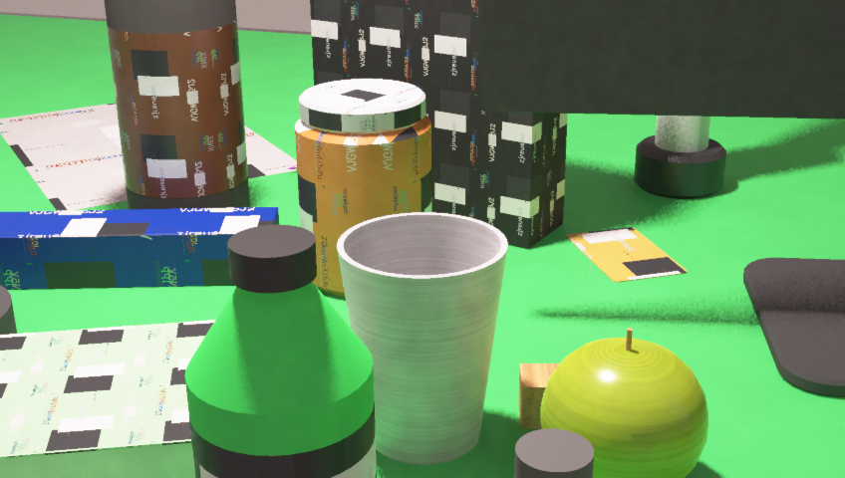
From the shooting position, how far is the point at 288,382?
0.372 m

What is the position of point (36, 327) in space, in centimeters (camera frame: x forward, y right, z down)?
(67.8, -23.6, 5.4)

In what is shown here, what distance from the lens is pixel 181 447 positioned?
1.665 feet

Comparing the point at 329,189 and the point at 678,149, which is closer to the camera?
the point at 329,189

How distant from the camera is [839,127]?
1.051 m

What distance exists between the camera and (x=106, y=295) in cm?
72.0

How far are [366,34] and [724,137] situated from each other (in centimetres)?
39.6

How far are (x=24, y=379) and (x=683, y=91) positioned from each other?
1.256 feet

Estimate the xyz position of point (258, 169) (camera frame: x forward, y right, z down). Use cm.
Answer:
(95.1, -14.0, -5.9)

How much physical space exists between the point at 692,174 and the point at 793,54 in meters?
0.264

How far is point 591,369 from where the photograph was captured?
490 millimetres

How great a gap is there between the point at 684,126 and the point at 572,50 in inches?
10.87

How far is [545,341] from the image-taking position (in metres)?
0.656

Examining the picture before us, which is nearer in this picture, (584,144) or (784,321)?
(784,321)

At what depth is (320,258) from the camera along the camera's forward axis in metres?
0.707

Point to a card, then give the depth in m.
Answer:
(625, 254), 0.773 m

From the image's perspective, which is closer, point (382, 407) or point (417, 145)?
point (382, 407)

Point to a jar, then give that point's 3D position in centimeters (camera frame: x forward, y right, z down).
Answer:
(359, 161), at (67.1, -3.8, -4.7)

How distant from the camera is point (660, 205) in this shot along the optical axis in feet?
2.833
